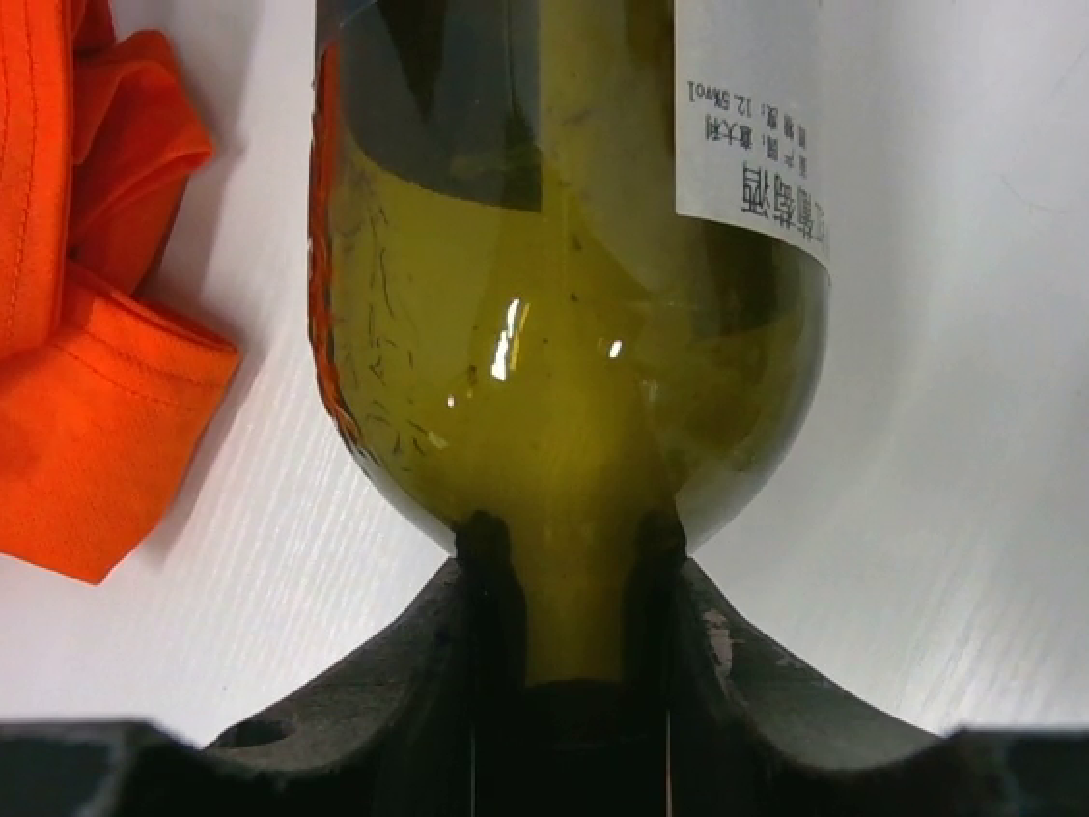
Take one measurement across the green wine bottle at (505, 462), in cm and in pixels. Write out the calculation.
Real size ≈ 6.1 cm
Edge pixels: (360, 462), (775, 462)
Size in pixels = 775 - 360 = 415 px
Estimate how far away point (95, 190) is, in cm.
22.1
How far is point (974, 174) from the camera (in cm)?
19.6
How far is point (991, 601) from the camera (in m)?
0.198
